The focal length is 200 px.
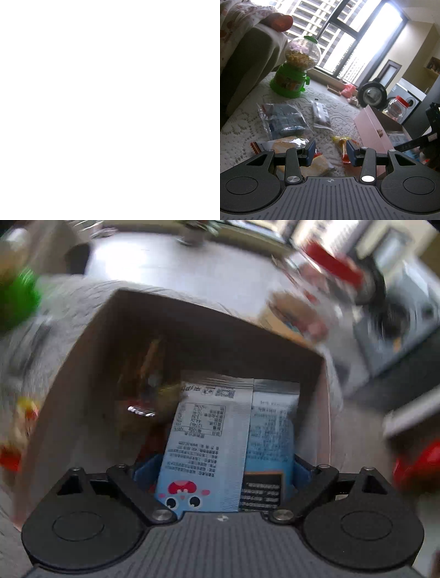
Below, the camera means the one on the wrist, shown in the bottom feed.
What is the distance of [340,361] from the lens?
1.180 metres

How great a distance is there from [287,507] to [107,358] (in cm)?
18.0

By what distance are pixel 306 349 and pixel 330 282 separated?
6.9 cm

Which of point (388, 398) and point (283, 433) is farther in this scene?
point (388, 398)

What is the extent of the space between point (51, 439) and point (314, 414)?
0.205 metres

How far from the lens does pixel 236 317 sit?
0.154 metres

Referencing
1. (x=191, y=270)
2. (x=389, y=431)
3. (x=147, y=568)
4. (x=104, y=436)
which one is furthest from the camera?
(x=191, y=270)

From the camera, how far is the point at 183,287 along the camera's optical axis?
112.8 centimetres

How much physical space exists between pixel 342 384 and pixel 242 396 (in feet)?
3.921

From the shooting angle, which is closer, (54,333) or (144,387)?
(144,387)

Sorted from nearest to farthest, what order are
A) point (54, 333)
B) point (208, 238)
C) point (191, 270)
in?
1. point (54, 333)
2. point (191, 270)
3. point (208, 238)

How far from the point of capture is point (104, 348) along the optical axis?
15.2 centimetres

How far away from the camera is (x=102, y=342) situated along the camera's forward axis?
146mm

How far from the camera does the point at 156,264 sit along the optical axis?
3.878ft

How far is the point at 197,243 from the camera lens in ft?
4.528

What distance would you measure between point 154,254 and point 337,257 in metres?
1.675

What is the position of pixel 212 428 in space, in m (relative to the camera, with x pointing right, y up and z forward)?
(-0.006, -0.014, 0.125)

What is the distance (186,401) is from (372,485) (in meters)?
0.115

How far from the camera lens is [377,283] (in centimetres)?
101.3

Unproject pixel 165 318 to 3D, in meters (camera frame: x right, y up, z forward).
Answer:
(-0.048, 0.073, 0.156)

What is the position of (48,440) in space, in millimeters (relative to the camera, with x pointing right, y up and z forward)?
(-115, -23, 98)

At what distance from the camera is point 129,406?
0.138 m

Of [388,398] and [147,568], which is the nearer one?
[147,568]
